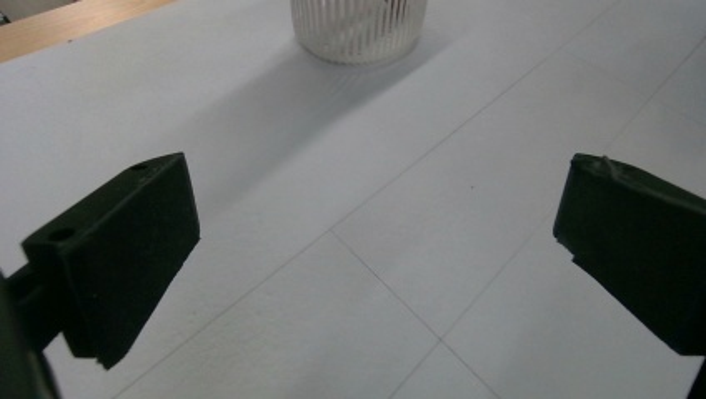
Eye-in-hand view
[request] Does the gap between the lens and the spot at pixel (650,140) exceed 20 cm?
[A] No
[B] Yes
[reply] [B] Yes
[request] In this picture, how far from the camera is the spot at pixel (616,153)?
[A] 9.1 cm
[B] 49.6 cm
[C] 28.2 cm
[D] 16.0 cm
[reply] [C] 28.2 cm
[request] please estimate depth for the spot at pixel (641,369)
[A] 4.2 cm
[B] 9.0 cm
[C] 19.5 cm
[D] 1.9 cm
[reply] [C] 19.5 cm
[request] Depth of the spot at pixel (560,20) from the viewer?
[A] 38.3 cm
[B] 62.6 cm
[reply] [A] 38.3 cm
[request] how far away is the spot at pixel (190,298) from the camera in this shot
[A] 10.6 cm
[B] 20.3 cm
[reply] [B] 20.3 cm
